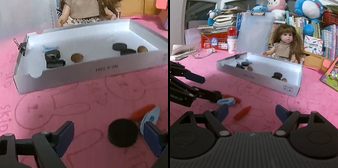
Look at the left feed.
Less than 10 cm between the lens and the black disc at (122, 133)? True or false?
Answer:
false
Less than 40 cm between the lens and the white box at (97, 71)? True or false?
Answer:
true
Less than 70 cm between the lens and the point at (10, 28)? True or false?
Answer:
true
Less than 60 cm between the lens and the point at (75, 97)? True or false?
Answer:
true
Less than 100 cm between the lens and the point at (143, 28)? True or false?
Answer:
true
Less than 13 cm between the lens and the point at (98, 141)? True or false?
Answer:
false
